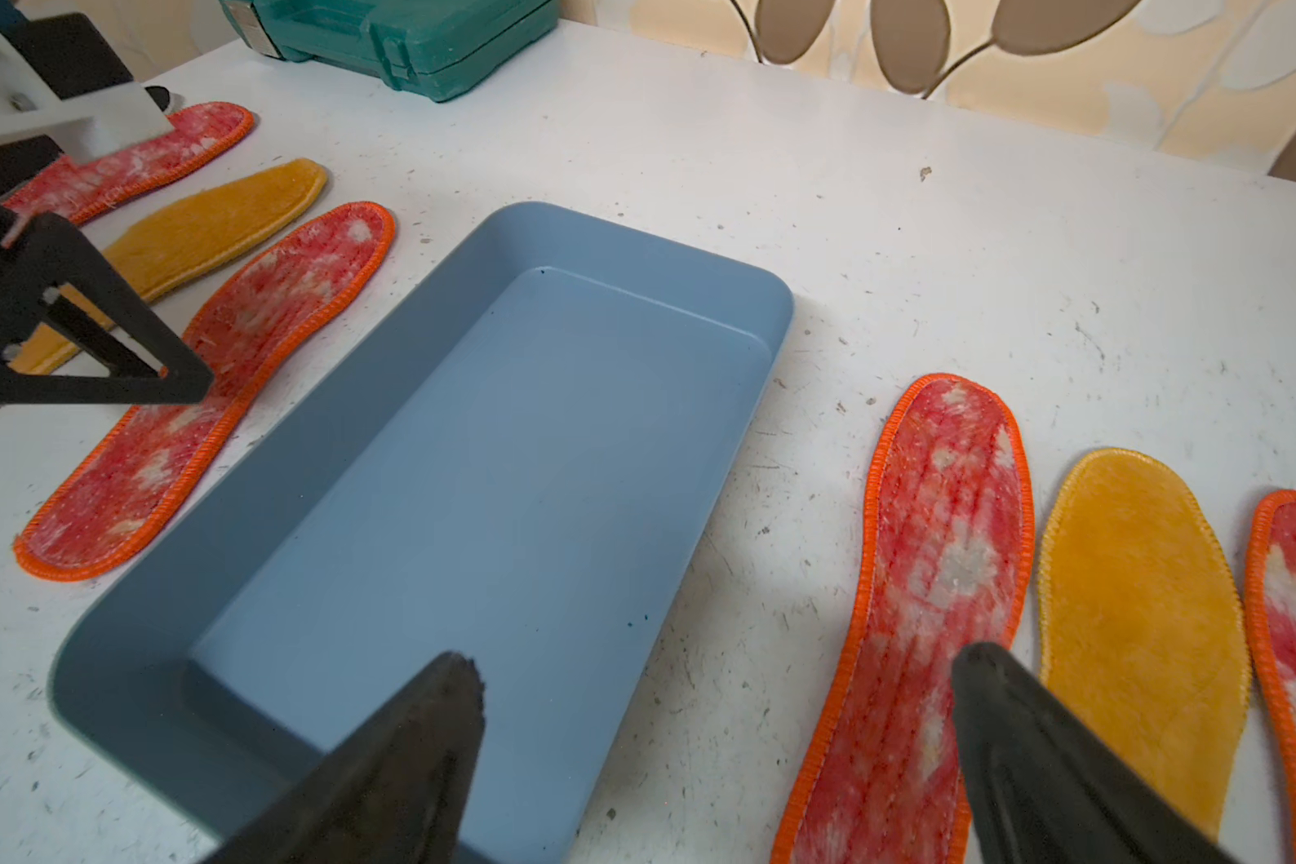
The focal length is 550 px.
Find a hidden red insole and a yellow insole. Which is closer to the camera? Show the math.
Hidden red insole: at (126, 489), depth ≈ 25.8 cm
Yellow insole: at (1138, 601), depth ≈ 23.0 cm
Compare the depths: 23.0 < 25.8
Closer: yellow insole
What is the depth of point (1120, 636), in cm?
22.1
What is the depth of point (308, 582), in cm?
23.3
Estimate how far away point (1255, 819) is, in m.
0.191
